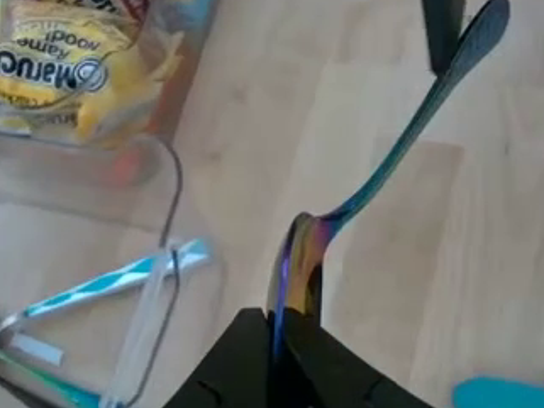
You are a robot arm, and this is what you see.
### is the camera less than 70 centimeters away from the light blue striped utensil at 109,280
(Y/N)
Y

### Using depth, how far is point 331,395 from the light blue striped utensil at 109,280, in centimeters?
~27.4 centimeters

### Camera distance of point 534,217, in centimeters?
~30.1 centimeters

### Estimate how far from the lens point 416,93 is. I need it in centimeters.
~35.0 centimeters

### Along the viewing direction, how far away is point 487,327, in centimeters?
~28.1 centimeters

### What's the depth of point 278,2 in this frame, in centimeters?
~41.0 centimeters

